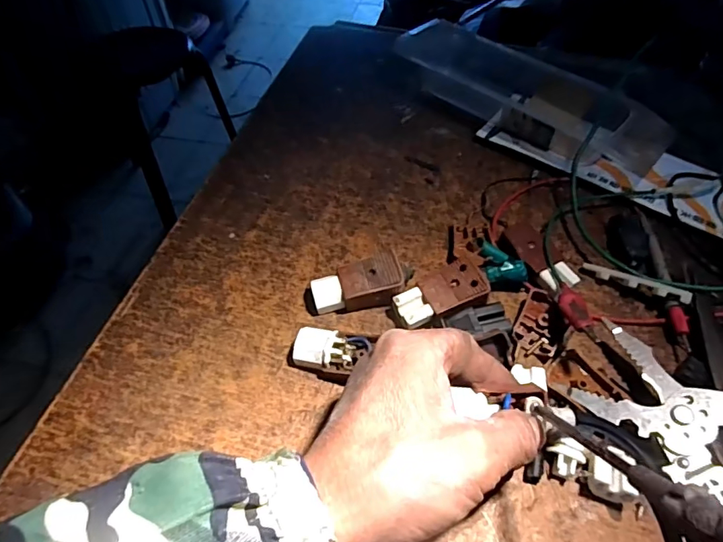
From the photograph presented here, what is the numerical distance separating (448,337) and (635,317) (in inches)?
6.35

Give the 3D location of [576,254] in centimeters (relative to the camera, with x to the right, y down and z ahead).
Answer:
(15.7, -1.2, 35.7)

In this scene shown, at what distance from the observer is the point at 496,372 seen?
10.11 inches

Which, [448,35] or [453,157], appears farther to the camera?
[448,35]

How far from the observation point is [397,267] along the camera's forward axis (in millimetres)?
317

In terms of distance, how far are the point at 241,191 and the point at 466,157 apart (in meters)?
0.191

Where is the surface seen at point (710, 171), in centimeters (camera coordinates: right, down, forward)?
(29.4, -8.4, 40.6)

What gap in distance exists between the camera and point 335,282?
321 mm

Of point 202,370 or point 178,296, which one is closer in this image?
point 202,370

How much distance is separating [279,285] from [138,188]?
123.8cm

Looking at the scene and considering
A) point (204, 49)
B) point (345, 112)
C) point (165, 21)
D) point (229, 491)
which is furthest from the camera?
point (204, 49)

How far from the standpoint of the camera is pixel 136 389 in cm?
29.0

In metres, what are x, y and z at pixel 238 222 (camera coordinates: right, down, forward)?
(-0.092, -0.036, 0.370)

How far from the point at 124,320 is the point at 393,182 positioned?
0.219 metres

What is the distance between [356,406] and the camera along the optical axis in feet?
0.695

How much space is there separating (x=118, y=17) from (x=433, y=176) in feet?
5.159

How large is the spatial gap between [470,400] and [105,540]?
0.510ft

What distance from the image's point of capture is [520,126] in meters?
0.416

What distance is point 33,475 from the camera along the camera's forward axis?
0.860 ft

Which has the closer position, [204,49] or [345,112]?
[345,112]

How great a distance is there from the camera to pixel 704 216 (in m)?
0.370

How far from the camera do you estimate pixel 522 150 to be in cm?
41.5

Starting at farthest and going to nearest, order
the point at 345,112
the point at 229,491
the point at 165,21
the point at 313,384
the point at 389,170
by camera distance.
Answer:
the point at 165,21 → the point at 345,112 → the point at 389,170 → the point at 313,384 → the point at 229,491
